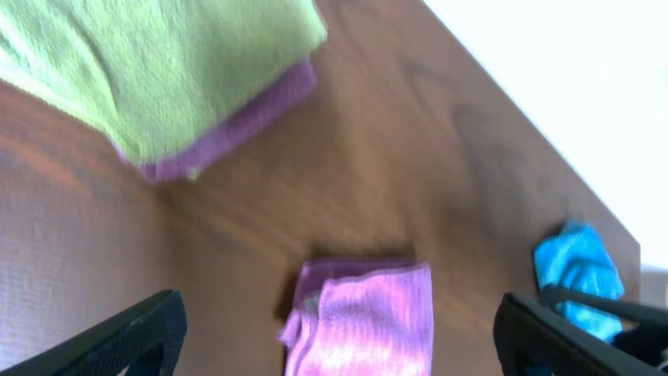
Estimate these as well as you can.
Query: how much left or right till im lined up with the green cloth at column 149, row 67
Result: left by 4 inches
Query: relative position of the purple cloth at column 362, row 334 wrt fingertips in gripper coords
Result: right by 1 inch, down by 5 inches, forward by 4 inches
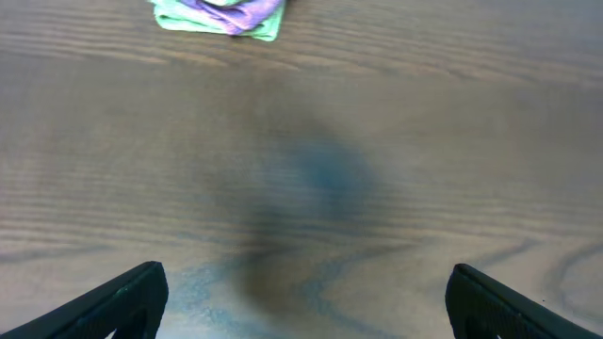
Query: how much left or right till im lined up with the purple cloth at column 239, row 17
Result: left by 2 inches
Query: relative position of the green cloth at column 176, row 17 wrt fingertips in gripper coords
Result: left by 5 inches, up by 3 inches, forward by 10 inches
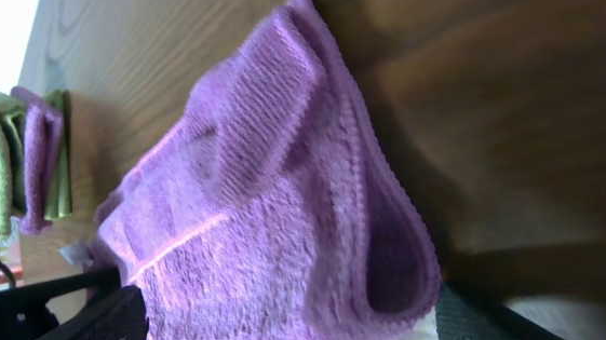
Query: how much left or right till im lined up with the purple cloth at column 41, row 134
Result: left by 10 inches
